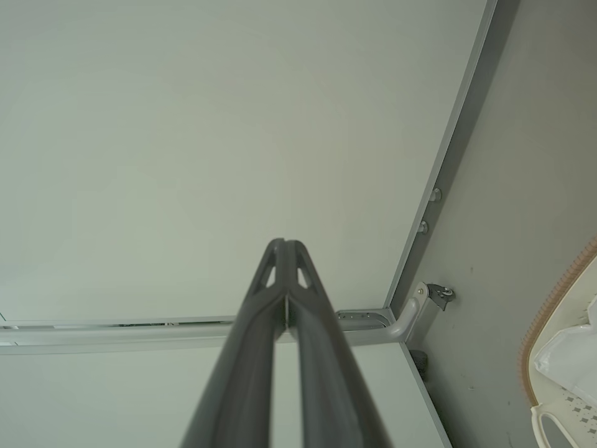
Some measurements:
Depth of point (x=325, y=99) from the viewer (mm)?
562 mm.

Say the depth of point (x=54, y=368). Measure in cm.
62.2 cm.

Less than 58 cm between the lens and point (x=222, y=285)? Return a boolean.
False

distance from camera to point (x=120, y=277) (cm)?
71.1 cm.

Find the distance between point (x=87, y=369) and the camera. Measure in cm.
63.4 cm.

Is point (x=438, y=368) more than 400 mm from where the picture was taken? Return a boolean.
True

